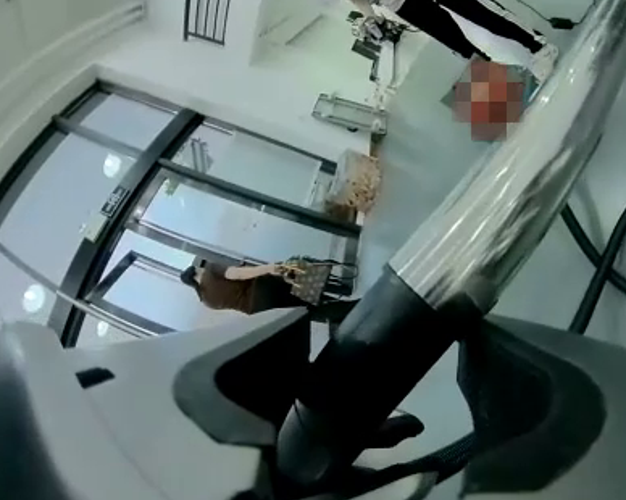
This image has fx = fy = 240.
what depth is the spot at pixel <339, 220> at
295.0 cm.
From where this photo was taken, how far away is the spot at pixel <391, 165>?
257.1 cm.
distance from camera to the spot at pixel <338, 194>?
282.0 cm.
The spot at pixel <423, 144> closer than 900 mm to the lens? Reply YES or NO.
NO.
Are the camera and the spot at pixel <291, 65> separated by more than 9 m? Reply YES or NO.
NO.
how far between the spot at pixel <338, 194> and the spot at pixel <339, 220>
32.0 cm.
